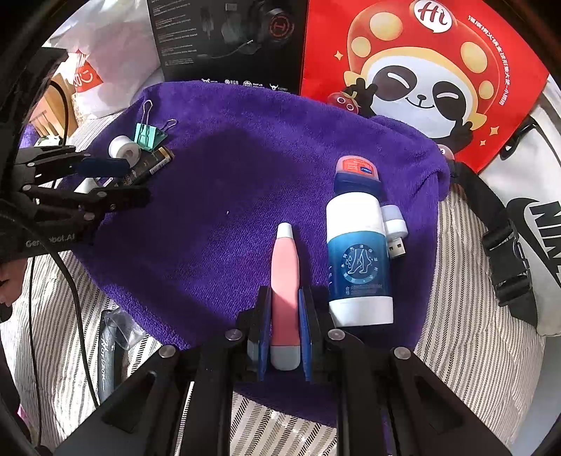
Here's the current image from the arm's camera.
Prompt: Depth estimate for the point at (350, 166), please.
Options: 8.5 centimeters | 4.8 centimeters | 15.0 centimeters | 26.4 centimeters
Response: 15.0 centimeters

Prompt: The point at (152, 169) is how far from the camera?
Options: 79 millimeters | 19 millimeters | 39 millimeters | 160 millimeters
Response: 160 millimeters

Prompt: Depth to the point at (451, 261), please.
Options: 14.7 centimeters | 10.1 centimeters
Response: 14.7 centimeters

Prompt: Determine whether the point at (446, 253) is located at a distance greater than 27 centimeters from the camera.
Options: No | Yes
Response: No

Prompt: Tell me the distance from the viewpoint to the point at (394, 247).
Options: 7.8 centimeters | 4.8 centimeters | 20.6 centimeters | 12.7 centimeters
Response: 12.7 centimeters

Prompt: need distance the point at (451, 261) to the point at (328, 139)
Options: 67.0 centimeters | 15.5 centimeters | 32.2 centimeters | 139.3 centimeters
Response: 15.5 centimeters

